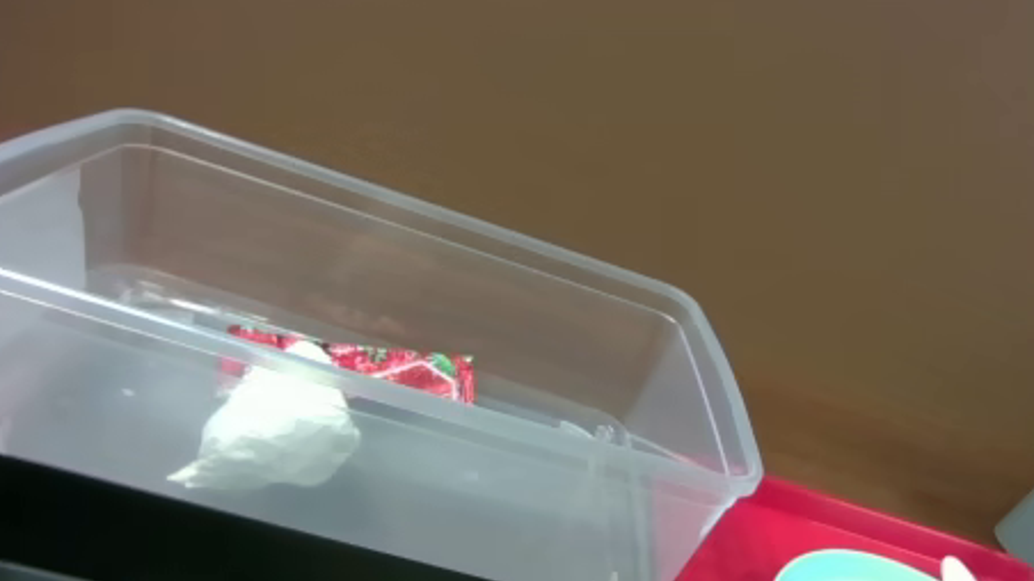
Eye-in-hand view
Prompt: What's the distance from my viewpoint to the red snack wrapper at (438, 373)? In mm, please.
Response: ~419 mm

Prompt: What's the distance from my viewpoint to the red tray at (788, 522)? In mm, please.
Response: ~457 mm

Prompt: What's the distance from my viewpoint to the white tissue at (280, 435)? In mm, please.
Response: ~257 mm

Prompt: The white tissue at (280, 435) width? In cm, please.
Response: ~5.3 cm

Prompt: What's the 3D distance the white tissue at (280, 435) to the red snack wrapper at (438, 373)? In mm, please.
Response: ~165 mm

